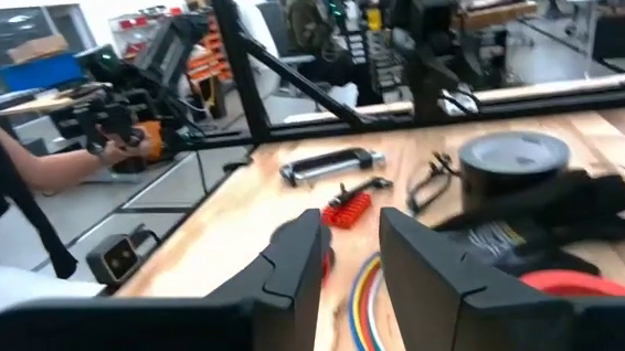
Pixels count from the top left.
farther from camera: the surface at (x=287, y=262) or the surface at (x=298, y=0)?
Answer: the surface at (x=298, y=0)
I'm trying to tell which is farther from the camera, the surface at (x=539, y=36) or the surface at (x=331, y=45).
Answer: the surface at (x=539, y=36)
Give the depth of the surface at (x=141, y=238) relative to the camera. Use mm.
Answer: 484 mm
